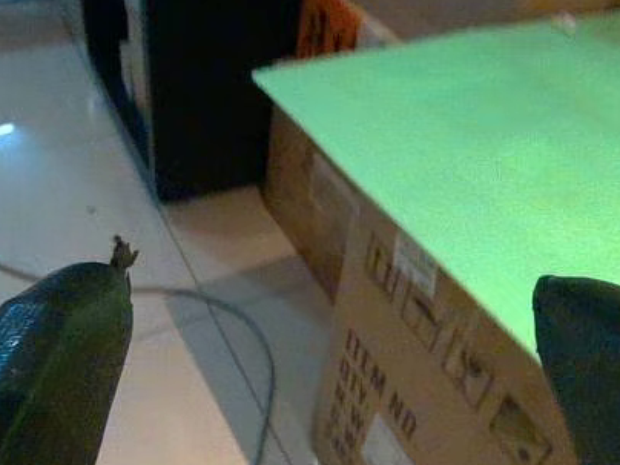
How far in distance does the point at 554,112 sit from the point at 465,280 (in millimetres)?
214

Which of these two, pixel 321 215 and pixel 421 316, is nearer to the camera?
pixel 421 316

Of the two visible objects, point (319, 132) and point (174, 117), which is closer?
point (319, 132)

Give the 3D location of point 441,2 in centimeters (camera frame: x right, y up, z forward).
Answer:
(14.5, 25.5, 69.3)

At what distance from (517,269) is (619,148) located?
0.173m

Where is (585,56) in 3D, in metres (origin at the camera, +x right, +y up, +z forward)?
(0.247, 0.158, 0.566)

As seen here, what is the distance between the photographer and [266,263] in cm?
103.5

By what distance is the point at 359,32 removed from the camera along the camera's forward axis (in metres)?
0.809

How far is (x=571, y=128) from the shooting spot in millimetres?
462

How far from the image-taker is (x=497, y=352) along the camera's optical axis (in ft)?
1.444

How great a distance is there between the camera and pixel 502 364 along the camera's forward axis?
1.444 ft

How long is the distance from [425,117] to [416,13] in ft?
1.103

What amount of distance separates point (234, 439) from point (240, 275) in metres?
0.280

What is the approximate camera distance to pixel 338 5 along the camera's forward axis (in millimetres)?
838

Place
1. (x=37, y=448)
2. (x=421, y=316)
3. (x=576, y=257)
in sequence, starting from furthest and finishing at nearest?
(x=421, y=316) > (x=576, y=257) > (x=37, y=448)

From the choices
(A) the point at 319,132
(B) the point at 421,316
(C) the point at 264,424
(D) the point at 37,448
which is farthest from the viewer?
(C) the point at 264,424

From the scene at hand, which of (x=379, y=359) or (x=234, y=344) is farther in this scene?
(x=234, y=344)

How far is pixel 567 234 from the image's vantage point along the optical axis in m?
0.367

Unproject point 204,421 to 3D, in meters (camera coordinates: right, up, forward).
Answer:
(-0.140, -0.253, 0.829)

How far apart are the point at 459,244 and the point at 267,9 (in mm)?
665

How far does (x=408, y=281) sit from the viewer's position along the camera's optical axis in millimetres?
520

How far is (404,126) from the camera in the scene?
437mm

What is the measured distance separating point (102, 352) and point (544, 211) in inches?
13.49
